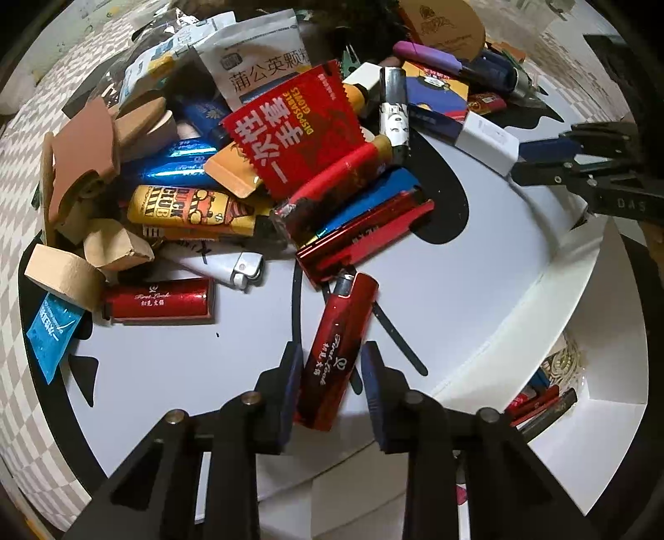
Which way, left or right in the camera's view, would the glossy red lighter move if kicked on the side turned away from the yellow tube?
left

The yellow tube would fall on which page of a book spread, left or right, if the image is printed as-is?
left

